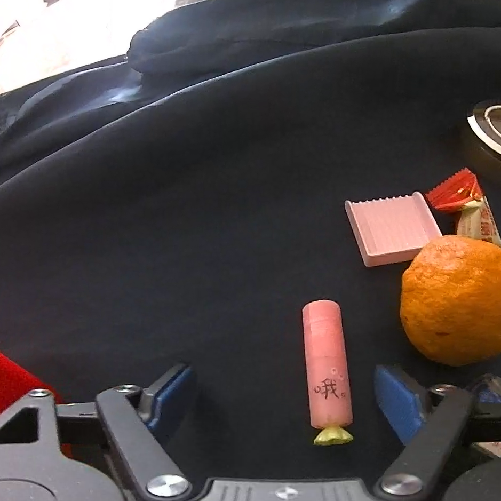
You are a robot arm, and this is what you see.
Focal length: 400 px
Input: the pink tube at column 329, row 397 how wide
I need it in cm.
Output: About 1.6cm
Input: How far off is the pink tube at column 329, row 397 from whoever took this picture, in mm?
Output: About 146mm
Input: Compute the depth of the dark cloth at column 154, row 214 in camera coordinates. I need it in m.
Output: About 0.207m
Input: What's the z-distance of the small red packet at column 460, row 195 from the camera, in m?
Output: About 0.193m
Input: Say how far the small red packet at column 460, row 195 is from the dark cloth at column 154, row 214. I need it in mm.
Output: About 163mm
